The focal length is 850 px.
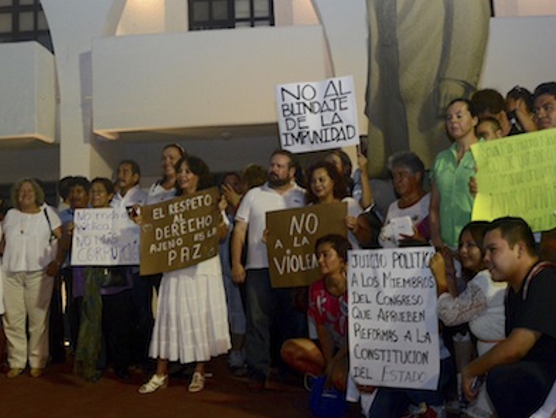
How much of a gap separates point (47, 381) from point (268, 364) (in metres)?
2.06

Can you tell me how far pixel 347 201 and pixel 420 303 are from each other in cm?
145

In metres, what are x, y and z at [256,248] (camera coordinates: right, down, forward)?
(-0.15, 0.29, 6.37)

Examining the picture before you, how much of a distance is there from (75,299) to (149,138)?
598cm

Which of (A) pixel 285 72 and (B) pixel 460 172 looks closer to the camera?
(B) pixel 460 172

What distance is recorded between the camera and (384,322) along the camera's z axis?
15.9 ft

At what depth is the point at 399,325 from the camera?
4.79 metres

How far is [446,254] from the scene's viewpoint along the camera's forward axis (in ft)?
16.0

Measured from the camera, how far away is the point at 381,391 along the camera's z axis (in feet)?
16.0

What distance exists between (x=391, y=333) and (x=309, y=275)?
124cm

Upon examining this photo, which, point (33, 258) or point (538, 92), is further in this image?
point (33, 258)

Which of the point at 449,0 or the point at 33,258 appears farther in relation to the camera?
the point at 33,258

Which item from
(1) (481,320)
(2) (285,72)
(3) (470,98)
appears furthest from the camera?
(2) (285,72)

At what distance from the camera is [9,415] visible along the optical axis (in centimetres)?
600

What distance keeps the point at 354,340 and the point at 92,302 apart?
111 inches

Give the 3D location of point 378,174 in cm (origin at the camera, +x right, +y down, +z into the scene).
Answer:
(82, -28, 685)

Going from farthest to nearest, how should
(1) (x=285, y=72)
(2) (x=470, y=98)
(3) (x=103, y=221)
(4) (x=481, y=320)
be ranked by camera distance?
1. (1) (x=285, y=72)
2. (3) (x=103, y=221)
3. (2) (x=470, y=98)
4. (4) (x=481, y=320)

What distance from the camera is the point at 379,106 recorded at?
6769mm

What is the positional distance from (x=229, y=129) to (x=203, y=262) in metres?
6.43

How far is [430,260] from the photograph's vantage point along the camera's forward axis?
468cm

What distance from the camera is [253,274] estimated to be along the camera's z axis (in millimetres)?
6417

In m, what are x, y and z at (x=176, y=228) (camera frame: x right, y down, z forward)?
(-0.76, 0.15, 6.51)

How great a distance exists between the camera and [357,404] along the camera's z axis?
5.55 metres
